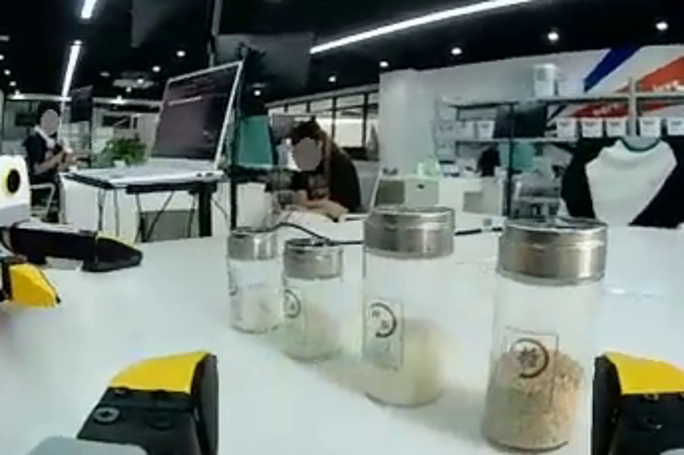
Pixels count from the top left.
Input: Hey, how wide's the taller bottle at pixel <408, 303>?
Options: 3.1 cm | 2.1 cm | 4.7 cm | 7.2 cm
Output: 4.7 cm
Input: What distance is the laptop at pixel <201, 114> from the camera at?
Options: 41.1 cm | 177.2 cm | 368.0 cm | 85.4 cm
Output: 85.4 cm
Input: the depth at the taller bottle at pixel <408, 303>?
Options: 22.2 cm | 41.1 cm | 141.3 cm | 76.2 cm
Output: 22.2 cm
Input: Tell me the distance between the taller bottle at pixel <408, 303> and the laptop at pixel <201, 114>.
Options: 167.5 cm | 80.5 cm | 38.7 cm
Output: 80.5 cm
